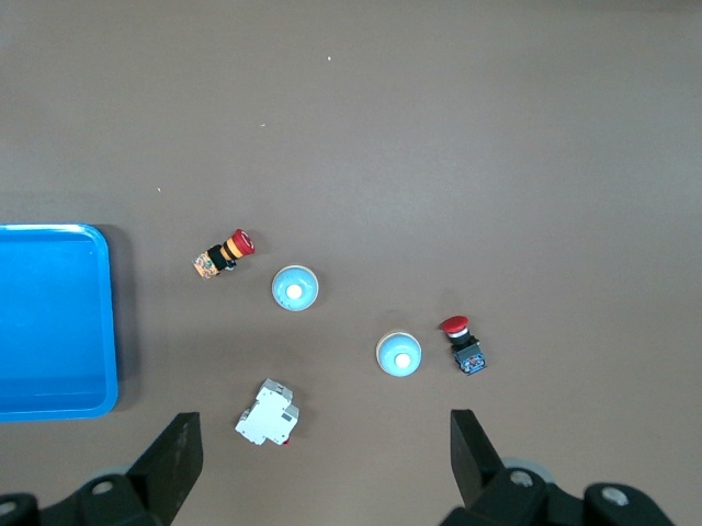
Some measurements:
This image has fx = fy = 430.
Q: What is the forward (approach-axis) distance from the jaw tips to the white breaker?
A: 39.4 centimetres
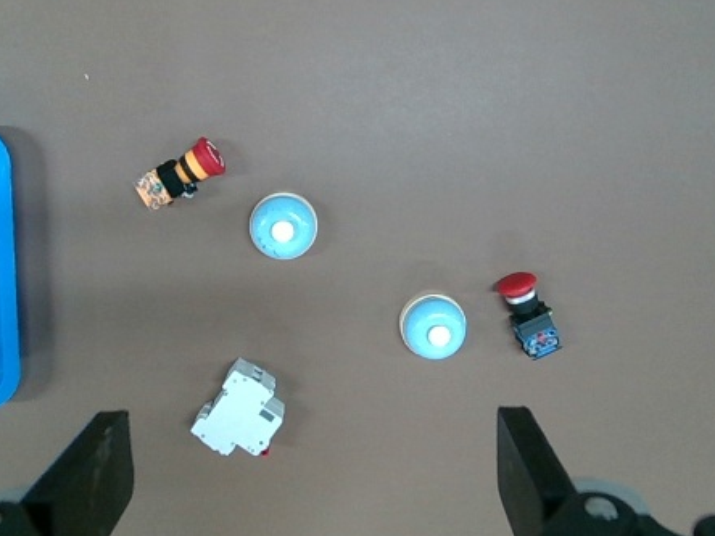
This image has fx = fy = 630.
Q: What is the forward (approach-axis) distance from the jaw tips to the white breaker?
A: 39.4 centimetres
